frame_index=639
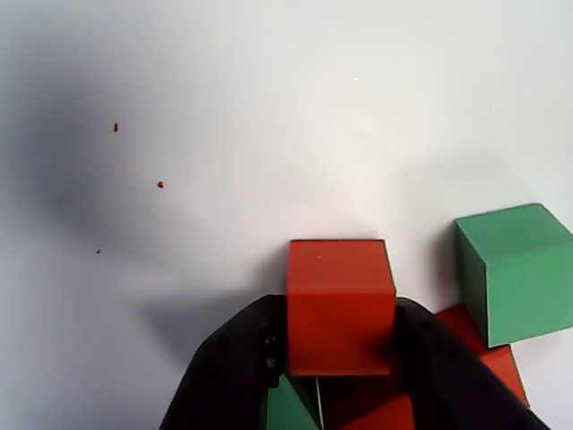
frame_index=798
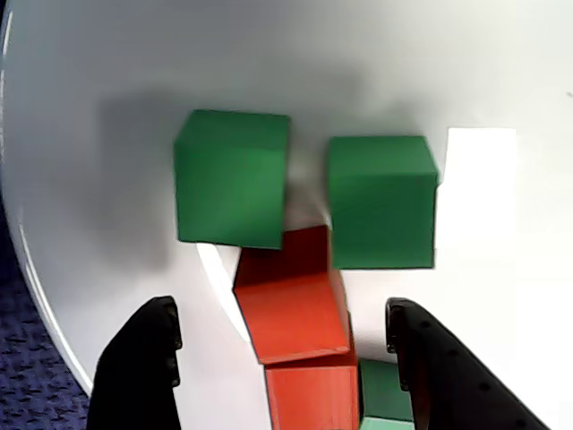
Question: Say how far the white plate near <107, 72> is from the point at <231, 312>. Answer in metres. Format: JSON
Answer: {"value_m": 0.069}

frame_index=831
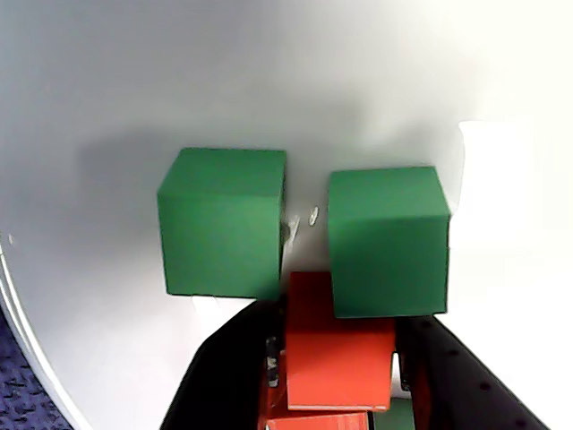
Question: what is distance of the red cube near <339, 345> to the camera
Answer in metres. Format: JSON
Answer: {"value_m": 0.096}

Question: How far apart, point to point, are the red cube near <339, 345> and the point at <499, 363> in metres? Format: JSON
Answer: {"value_m": 0.057}

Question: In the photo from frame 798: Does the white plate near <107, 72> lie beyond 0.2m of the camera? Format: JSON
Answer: {"value": false}

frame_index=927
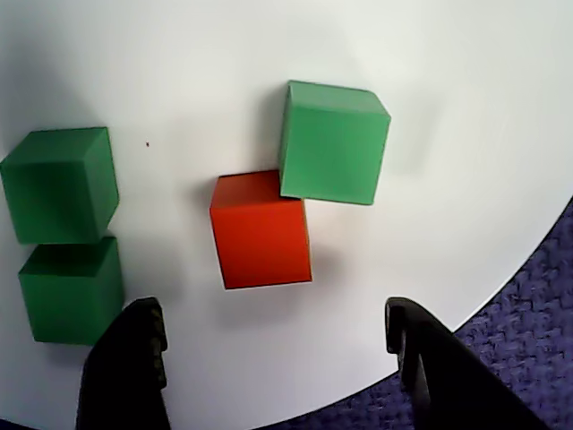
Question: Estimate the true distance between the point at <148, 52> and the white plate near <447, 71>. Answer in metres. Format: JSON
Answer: {"value_m": 0.076}

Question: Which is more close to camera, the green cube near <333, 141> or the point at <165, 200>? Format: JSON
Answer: {"value": "green cube near <333, 141>"}

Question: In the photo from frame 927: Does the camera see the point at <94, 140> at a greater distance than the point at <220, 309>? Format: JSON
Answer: {"value": false}

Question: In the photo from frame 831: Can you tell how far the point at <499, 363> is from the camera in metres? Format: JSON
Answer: {"value_m": 0.124}

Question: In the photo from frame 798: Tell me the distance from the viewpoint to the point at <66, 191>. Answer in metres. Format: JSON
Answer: {"value_m": 0.109}

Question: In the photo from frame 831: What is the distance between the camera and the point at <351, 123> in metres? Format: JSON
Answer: {"value_m": 0.095}

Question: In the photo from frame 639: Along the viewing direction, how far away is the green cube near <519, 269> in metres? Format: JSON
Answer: {"value_m": 0.091}

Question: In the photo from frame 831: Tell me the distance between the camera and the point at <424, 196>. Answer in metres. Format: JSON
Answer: {"value_m": 0.088}

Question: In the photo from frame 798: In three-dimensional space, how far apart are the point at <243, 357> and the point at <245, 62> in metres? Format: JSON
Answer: {"value_m": 0.080}

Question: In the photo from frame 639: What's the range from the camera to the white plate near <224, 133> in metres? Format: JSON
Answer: {"value_m": 0.100}

